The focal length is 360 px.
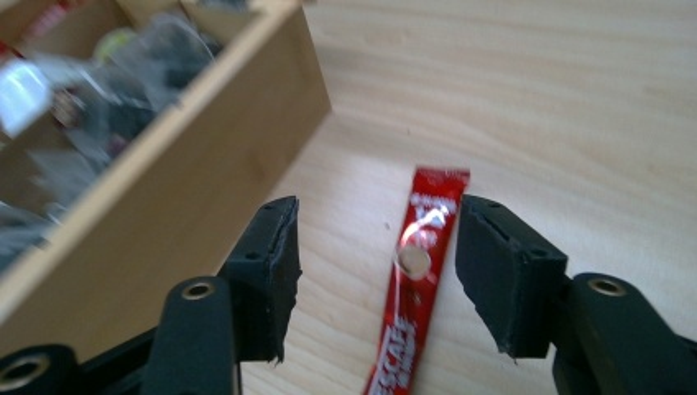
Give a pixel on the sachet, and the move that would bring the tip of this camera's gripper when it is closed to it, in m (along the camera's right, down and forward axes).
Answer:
(416,278), offset (0.021, 0.029, 0.042)

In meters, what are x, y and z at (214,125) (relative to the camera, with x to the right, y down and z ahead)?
(-0.058, -0.031, 0.155)

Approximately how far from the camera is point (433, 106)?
22.2 cm

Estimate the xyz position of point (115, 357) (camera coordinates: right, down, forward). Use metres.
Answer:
(-0.041, 0.028, 0.062)

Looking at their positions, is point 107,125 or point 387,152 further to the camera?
point 387,152

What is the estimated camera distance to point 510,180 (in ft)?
0.607

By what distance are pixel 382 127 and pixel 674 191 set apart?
0.148m

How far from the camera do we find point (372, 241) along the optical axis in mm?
181

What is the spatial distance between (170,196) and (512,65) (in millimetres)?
215

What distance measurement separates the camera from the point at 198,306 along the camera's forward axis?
63mm

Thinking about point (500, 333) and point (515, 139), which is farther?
point (515, 139)

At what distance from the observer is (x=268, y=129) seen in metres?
0.187

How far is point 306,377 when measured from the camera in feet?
0.500

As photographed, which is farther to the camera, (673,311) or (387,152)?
(387,152)

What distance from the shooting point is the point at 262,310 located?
0.072 meters

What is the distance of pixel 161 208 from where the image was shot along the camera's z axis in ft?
0.476

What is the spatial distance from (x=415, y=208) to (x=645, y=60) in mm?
173

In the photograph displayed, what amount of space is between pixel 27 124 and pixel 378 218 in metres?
0.169
